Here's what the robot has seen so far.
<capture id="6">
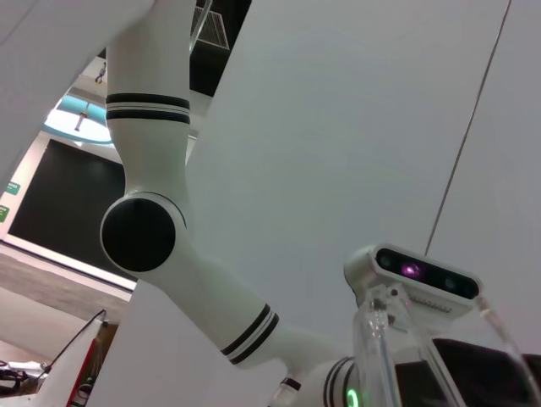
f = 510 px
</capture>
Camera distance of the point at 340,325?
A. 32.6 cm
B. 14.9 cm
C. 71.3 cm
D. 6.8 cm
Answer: C
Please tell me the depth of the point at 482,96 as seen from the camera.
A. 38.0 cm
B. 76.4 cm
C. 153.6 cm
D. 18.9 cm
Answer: B
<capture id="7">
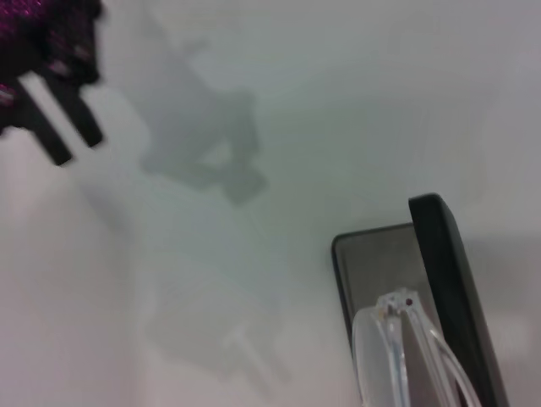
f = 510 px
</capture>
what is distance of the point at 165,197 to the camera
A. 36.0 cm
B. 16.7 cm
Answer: A
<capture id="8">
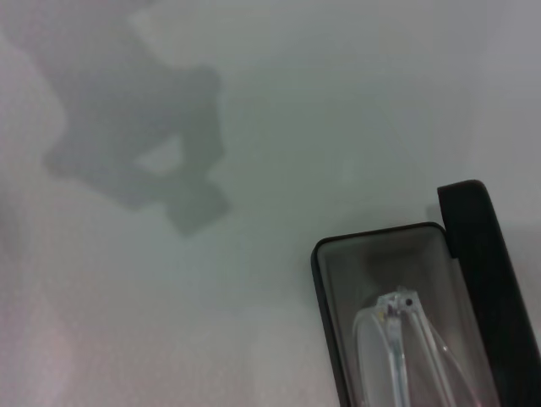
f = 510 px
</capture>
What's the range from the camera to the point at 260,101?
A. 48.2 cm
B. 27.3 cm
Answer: B
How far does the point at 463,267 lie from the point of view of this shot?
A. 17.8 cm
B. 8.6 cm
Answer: A
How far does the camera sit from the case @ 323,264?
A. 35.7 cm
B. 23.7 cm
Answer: B
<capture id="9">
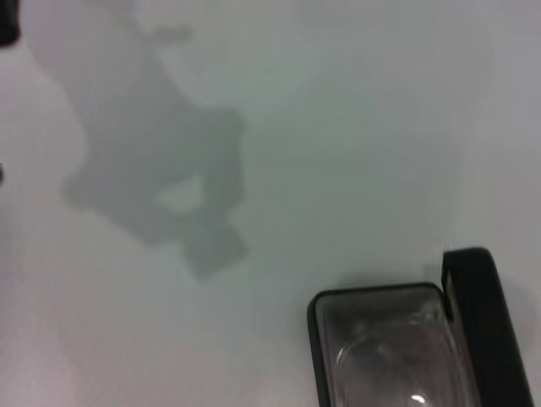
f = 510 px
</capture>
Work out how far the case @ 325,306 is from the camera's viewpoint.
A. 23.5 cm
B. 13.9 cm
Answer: A
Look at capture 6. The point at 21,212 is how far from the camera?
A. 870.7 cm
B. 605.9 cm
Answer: B
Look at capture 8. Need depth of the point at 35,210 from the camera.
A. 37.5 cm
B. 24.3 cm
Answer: B
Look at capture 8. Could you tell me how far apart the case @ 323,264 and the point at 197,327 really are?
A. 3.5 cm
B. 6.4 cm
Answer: B
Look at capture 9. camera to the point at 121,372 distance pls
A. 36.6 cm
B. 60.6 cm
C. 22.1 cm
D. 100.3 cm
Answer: C
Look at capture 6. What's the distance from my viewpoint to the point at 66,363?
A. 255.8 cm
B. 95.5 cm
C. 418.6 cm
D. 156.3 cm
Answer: A
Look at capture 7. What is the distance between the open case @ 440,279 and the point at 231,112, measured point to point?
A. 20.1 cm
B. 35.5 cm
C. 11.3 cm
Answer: A
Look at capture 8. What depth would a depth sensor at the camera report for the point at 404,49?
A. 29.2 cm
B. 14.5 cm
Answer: A
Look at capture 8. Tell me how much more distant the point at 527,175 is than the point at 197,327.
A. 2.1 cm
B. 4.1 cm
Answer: B
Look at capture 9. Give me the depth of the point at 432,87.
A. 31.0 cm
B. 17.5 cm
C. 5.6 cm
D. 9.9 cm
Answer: A
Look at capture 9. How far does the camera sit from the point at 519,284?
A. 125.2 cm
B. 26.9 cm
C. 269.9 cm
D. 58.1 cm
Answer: B
